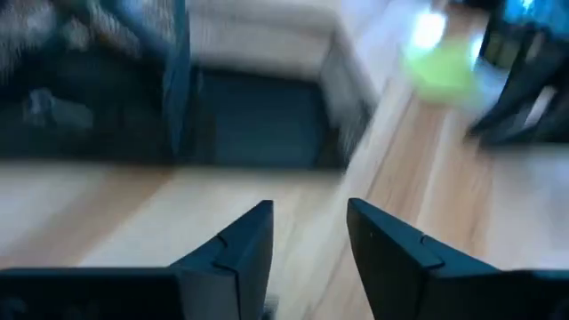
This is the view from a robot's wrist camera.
estimated depth of point 251,14 = 12 inches
which farther point 380,105 or point 318,276 = point 380,105
camera-to-point 281,117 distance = 8 inches
depth of point 412,152 = 9 inches
point 413,177 camera range = 8 inches
point 485,174 z-depth = 9 inches
